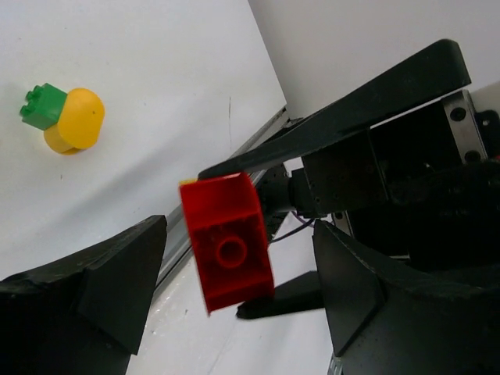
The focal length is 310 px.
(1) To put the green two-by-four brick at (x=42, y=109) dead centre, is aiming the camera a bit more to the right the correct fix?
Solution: no
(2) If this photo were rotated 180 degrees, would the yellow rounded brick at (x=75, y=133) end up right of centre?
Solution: yes
